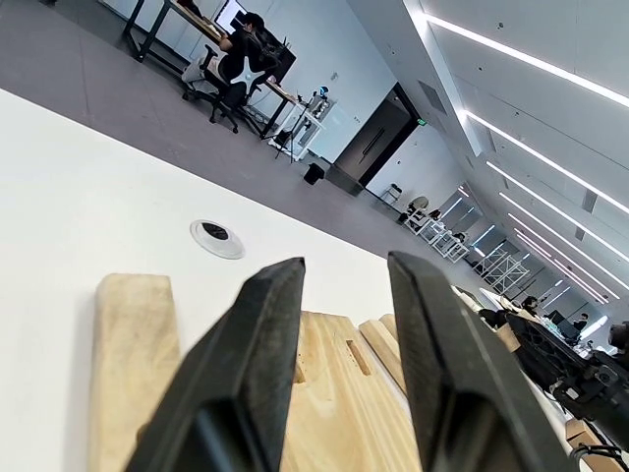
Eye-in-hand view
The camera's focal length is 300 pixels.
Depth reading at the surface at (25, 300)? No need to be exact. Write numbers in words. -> one hundred seventy-two millimetres
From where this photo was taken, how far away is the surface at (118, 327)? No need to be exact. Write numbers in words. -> one hundred sixty-seven millimetres
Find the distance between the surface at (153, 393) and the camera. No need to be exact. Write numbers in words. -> one hundred fifty-three millimetres
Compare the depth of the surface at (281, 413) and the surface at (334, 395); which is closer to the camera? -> the surface at (281, 413)
